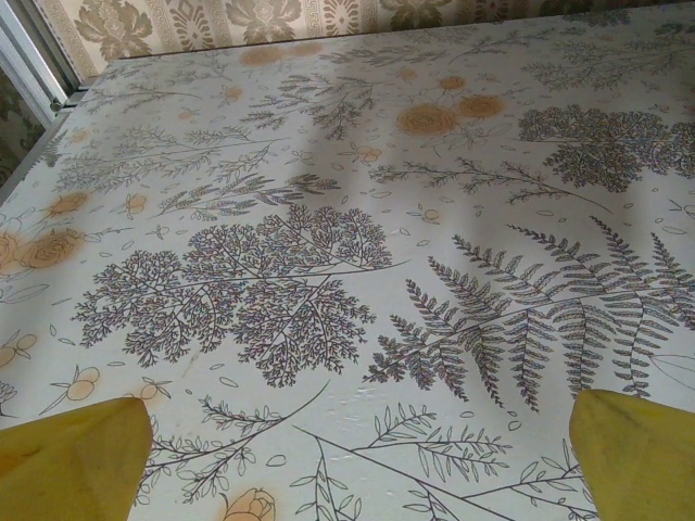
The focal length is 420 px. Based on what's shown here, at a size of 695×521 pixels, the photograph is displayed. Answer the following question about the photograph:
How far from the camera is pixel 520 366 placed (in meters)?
0.168

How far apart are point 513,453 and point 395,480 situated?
4.2 centimetres

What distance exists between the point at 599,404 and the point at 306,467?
10.4 cm

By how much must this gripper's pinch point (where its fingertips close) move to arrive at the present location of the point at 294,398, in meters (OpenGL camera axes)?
(-0.024, -0.020, -0.073)

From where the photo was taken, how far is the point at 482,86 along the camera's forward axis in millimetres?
312

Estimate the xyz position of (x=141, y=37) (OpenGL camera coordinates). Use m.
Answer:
(-0.201, 0.215, -0.401)

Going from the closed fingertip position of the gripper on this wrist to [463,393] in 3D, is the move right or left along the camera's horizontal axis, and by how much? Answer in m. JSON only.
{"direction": "right", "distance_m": 0.041}

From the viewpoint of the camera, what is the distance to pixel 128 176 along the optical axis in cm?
27.5

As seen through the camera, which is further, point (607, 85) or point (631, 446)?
point (607, 85)

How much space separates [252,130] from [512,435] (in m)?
0.249

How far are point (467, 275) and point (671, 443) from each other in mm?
135

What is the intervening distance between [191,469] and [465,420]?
0.334 ft

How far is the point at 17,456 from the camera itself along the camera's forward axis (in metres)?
0.072

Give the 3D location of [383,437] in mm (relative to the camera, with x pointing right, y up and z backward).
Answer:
(12, -65, -154)

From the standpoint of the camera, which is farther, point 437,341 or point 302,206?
point 302,206

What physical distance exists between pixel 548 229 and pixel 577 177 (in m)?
0.048

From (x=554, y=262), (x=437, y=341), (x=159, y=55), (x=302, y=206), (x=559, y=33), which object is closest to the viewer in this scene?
(x=437, y=341)

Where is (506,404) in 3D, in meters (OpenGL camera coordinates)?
(0.059, -0.054, -0.159)

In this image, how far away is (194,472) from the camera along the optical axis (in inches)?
5.97

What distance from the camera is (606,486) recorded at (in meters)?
0.082

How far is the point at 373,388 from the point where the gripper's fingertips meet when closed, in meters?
0.076

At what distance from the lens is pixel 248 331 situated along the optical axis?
0.621 feet

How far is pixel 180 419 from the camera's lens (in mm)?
165

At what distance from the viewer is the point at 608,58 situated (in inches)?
12.83

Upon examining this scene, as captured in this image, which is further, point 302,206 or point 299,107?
point 299,107

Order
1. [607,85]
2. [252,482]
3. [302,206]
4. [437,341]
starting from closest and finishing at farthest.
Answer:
[252,482]
[437,341]
[302,206]
[607,85]

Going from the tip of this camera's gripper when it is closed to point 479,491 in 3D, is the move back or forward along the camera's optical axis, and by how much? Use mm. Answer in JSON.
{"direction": "forward", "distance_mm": 47}
